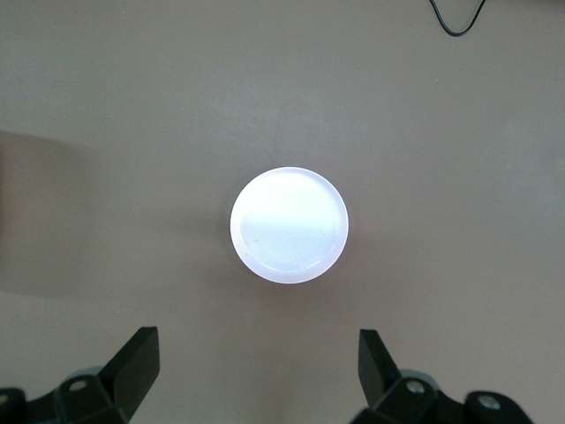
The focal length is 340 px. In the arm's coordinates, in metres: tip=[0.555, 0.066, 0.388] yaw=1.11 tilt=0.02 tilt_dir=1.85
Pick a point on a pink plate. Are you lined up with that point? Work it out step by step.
Pink plate: pixel (290, 224)
Where the gripper would land: (272, 225)
Error right in the image ≈ 0.027 m
Error up in the image ≈ 0.001 m
Image right, in the arm's axes = (cos(yaw), sin(yaw)) = (cos(1.11), sin(1.11)) = (0.445, 0.896)
Image up, in the arm's axes = (-sin(yaw), cos(yaw)) = (-0.896, 0.445)
Move = error right × image right + error up × image up = 0.027 × (0.445, 0.896) + 0.001 × (-0.896, 0.445) = (0.011, 0.025) m
Target = tip + move = (0.555, 0.066) + (0.011, 0.025) = (0.566, 0.091) m
Length of the move = √(0.011² + 0.025²) = 0.027 m
Lined up (within 0.02 m)? 0.027 ≥ 0.02, so no
